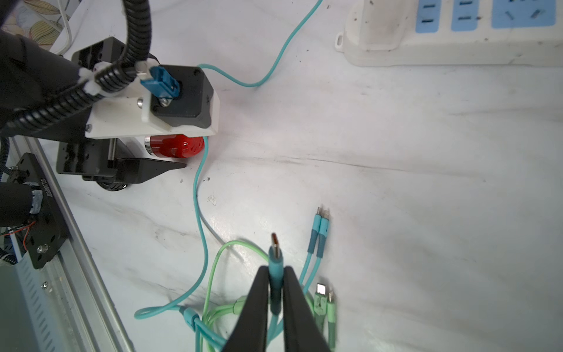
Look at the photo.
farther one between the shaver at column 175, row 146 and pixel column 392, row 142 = shaver at column 175, row 146
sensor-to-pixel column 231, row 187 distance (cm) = 22
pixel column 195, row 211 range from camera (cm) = 23
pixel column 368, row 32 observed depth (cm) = 16
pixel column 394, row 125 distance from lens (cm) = 18
